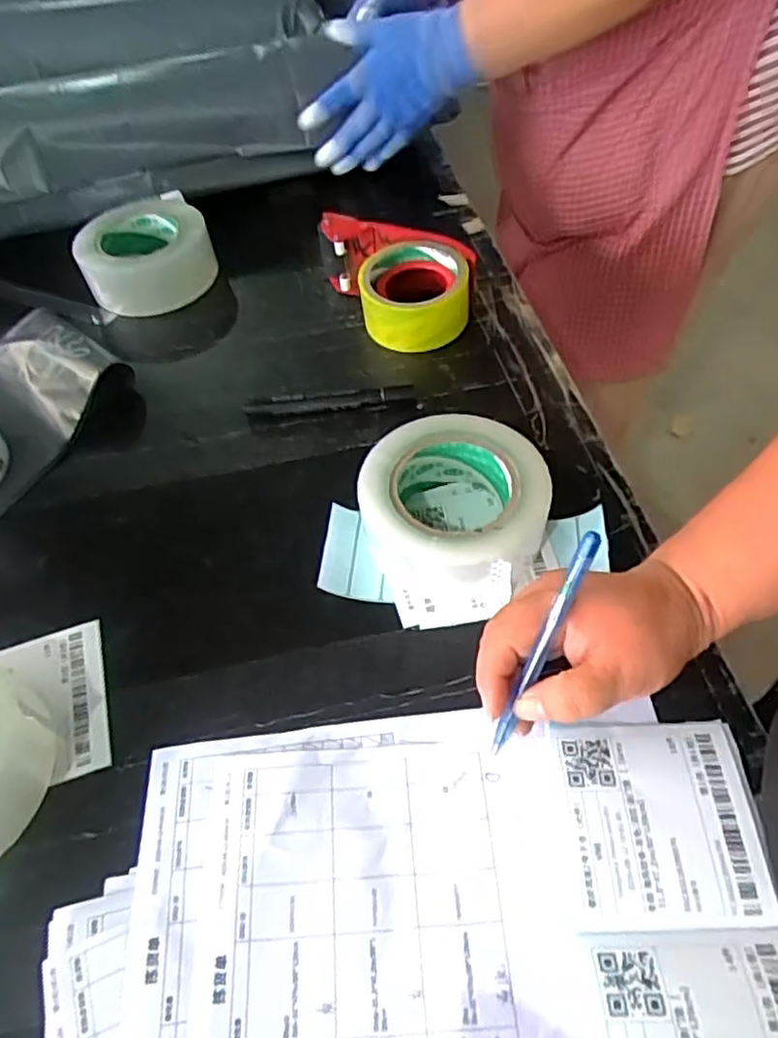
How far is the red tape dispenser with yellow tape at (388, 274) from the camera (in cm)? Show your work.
Edges: (325, 262), (476, 262)
Physical size across the line of sight ≈ 13.7 cm
Size in pixels = 476 - 325 = 151 px
Focal length ≈ 660 px
Depth = focal length · physical size / size in pixels = 660 · 13.7 / 151 = 59.9 cm
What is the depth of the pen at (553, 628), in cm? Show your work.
Edges: (595, 532), (494, 753)
Physical size across the line of sight ≈ 12.1 cm
Size in pixels = √((595 - 494)² + (753 - 532)²) = 243 px
Depth = focal length · physical size / size in pixels = 660 · 12.1 / 243 = 32.9 cm
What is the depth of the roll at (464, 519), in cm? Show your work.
Edges: (356, 498), (552, 498)
Physical size across the line of sight ≈ 13.3 cm
Size in pixels = 552 - 356 = 196 px
Depth = focal length · physical size / size in pixels = 660 · 13.3 / 196 = 44.8 cm
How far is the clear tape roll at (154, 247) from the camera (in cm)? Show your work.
Edges: (83, 277), (210, 236)
Physical size across the line of sight ≈ 13.2 cm
Size in pixels = √((210 - 83)² + (277 - 236)²) = 133 px
Depth = focal length · physical size / size in pixels = 660 · 13.2 / 133 = 65.5 cm
